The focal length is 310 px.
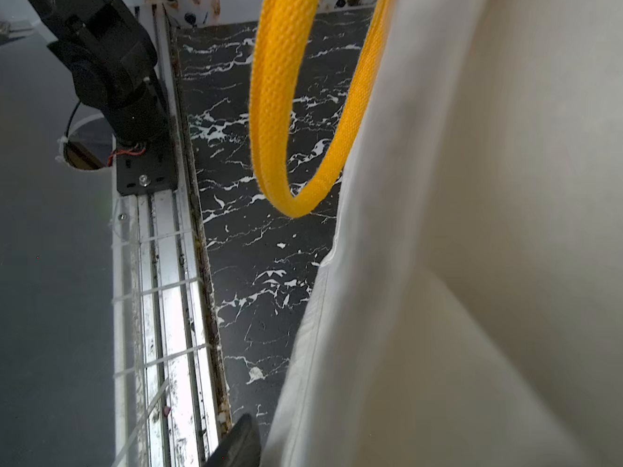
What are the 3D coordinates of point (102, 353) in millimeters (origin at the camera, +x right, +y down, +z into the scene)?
(-210, 115, 337)

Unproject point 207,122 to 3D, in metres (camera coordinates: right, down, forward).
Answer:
(-0.152, -0.152, 0.497)

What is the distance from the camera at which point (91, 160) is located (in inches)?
18.24

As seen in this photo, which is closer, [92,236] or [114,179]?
[92,236]

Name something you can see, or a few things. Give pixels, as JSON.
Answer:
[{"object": "cloth", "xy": [589, 210]}]

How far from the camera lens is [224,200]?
1.404 ft

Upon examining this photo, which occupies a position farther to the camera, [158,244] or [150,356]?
[158,244]

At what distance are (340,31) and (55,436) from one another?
678mm

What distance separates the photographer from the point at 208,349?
336mm

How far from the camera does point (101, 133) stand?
1.590 ft

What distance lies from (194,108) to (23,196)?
238mm

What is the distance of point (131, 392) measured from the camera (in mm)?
319

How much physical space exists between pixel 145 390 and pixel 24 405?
0.107m

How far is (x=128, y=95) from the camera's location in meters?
0.407

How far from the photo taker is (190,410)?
309 millimetres

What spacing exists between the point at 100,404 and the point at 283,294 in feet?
0.643

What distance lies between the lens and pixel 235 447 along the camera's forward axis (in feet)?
0.254

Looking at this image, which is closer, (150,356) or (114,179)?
(150,356)
